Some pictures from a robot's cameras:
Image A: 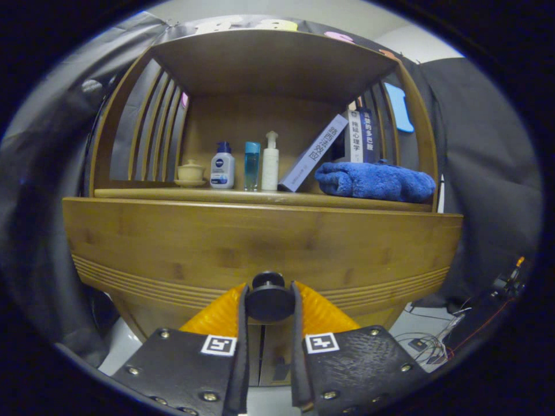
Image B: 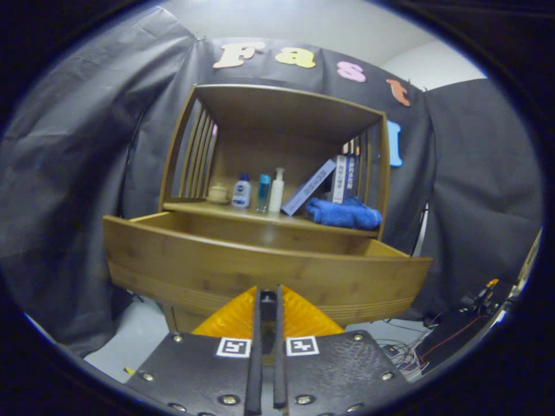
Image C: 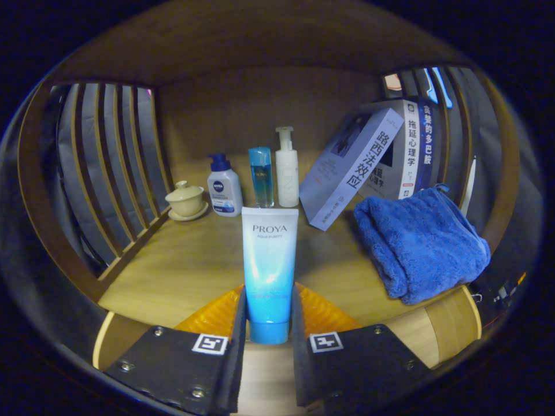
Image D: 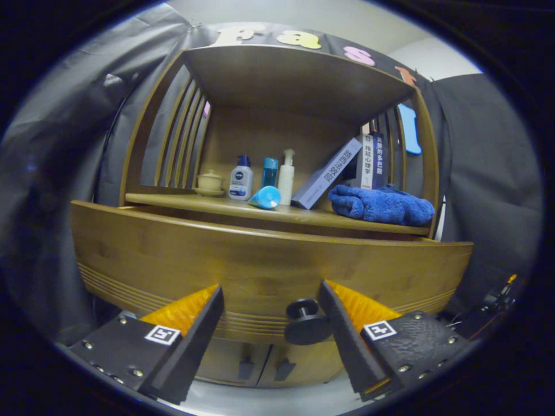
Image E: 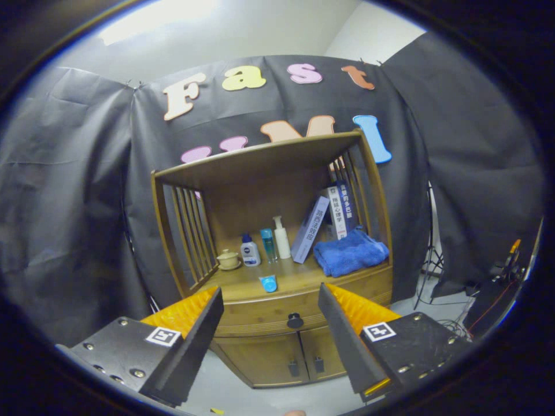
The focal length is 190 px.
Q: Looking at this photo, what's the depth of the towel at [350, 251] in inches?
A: 17.2
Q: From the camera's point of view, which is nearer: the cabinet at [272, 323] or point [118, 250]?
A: cabinet at [272, 323]
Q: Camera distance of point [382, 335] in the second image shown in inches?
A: 28.4
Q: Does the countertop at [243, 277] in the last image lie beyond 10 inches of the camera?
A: Yep.
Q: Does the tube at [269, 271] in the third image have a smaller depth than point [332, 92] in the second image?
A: Yep.
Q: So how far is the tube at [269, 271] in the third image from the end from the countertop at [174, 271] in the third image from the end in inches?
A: 6.7
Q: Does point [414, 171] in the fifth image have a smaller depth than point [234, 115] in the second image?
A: Nope.
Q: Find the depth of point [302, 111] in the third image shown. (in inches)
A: 14.0
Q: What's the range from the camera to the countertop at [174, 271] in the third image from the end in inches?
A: 8.4
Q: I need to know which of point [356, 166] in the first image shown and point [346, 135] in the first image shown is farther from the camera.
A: point [346, 135] in the first image shown
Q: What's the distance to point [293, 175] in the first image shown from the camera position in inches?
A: 15.9
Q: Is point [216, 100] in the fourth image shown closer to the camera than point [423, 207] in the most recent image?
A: Yep.
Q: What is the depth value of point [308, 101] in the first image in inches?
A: 21.7
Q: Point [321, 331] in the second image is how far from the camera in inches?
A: 2.9
